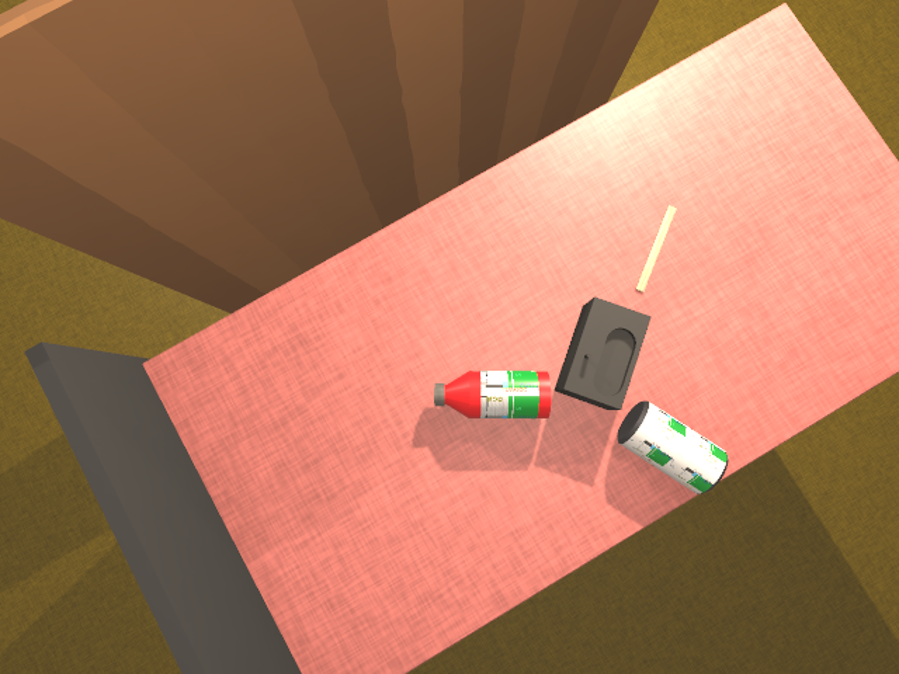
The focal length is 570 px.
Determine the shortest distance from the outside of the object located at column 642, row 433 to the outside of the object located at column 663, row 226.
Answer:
approximately 15.2 cm
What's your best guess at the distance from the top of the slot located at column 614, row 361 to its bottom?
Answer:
approximately 1.0 cm
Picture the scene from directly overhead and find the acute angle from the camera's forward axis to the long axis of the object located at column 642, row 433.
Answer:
approximately 54 deg
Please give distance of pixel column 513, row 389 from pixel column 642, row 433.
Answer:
approximately 16.7 cm
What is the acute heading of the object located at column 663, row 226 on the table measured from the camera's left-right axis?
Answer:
approximately 67 deg
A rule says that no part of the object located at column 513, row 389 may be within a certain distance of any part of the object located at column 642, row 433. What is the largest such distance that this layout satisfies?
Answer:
approximately 9.4 cm
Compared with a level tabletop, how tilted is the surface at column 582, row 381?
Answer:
approximately 0 deg
